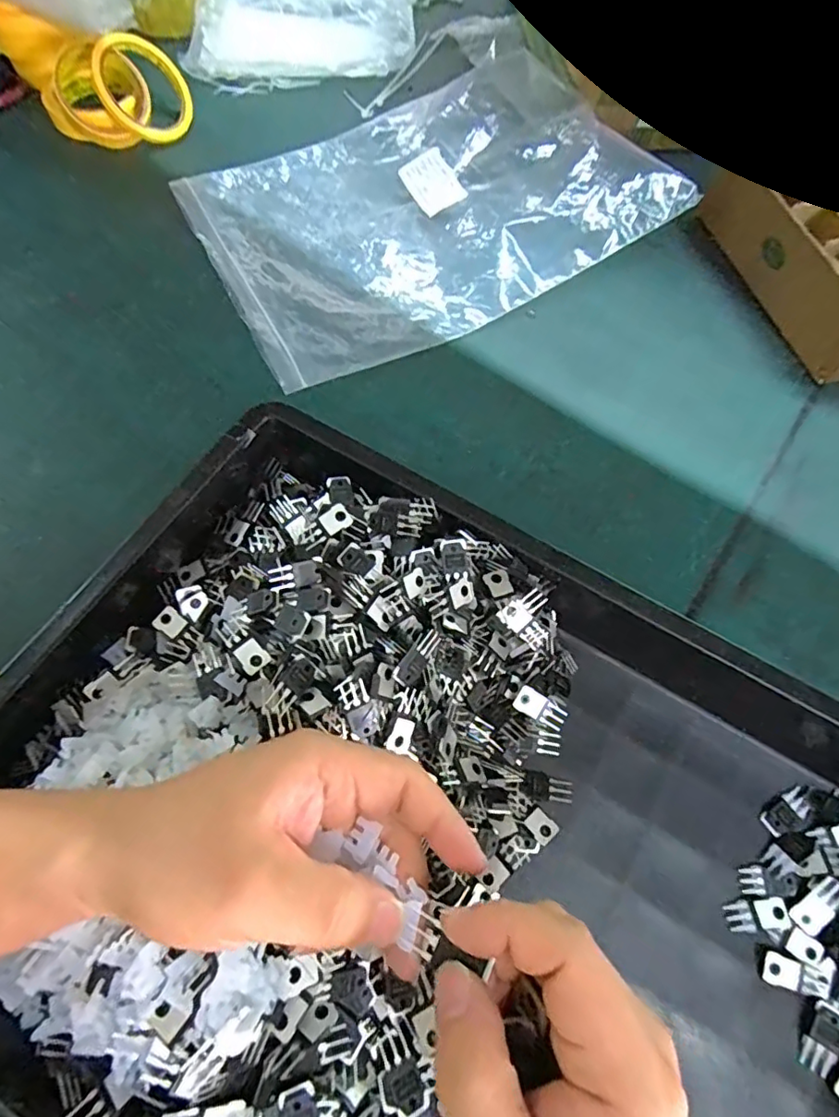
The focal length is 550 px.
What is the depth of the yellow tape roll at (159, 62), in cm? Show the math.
Endpoints: (99, 38), (182, 138)
True span ≈ 13.6 cm
Span in the image = √((182 − 99)² + (138 − 38)²) = 130 px
Distance from the camera = focal length × true span / span in the image = 550 × 13.6 / 130 = 57.5 cm
